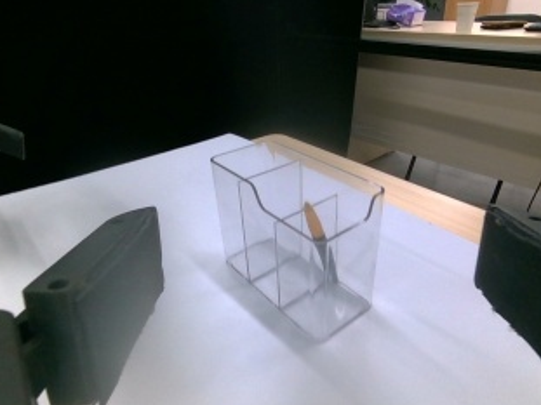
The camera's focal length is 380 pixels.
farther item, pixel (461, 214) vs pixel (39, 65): pixel (39, 65)
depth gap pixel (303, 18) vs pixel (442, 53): 0.34 m
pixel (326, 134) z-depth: 1.50 m
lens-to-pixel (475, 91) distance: 1.32 m
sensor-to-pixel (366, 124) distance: 1.76 m
